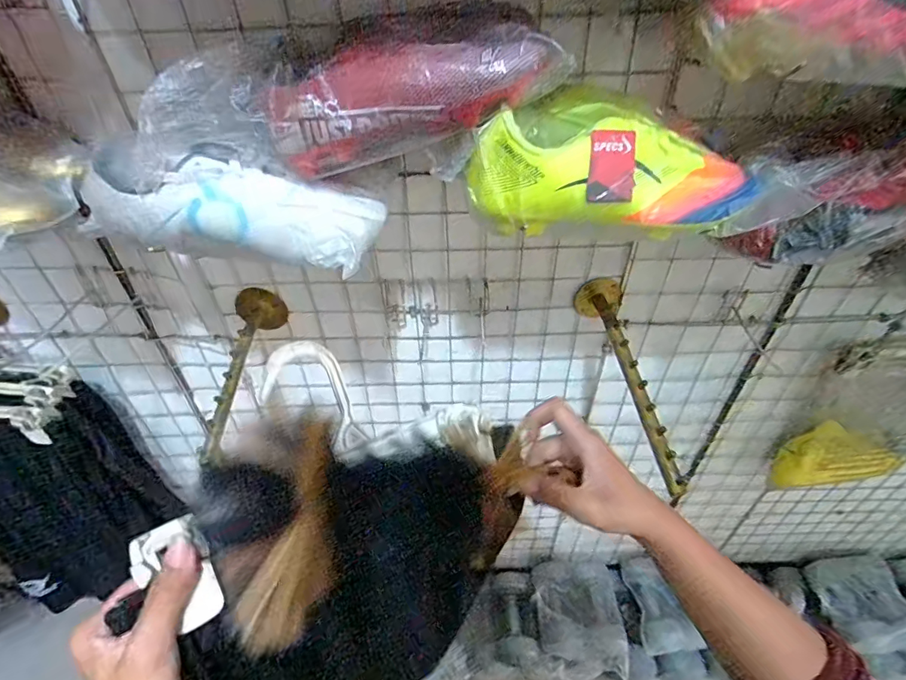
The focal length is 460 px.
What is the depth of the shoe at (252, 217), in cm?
40.9
